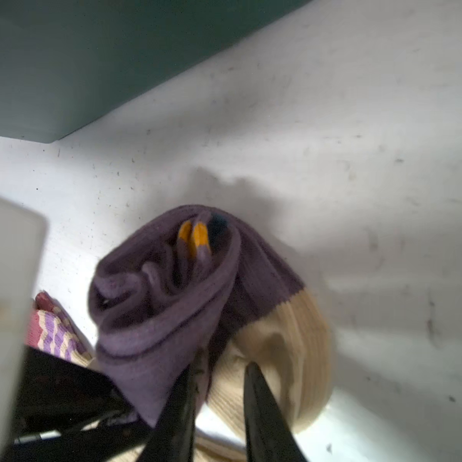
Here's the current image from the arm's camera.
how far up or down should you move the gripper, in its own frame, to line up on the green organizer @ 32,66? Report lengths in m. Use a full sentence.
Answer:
The end-effector-frame vertical offset from the gripper line to the green organizer @ 32,66 comes out to 0.096 m up.
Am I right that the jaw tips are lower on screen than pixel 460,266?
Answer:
Yes.
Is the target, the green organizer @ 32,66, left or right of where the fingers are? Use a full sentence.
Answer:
Horizontally, the green organizer @ 32,66 is offset from the gripper to the left.
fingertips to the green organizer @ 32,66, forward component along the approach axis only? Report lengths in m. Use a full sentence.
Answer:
Along the tool axis, the green organizer @ 32,66 sits beyond the tool tip by 0.080 m.
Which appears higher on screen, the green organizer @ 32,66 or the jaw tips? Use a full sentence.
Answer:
In the picture, the green organizer @ 32,66 appears higher than the jaw tips.
